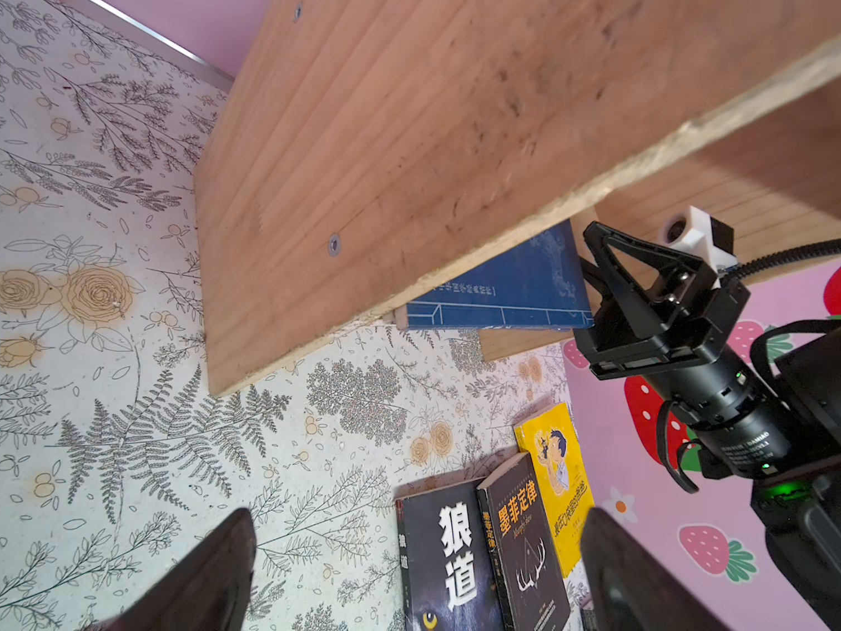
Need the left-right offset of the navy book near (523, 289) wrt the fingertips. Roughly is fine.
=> 6 cm right or so.
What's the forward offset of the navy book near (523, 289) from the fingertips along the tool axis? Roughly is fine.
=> Approximately 15 cm.
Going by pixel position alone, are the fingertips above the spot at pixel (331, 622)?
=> Yes.
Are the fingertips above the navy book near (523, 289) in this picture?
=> No.
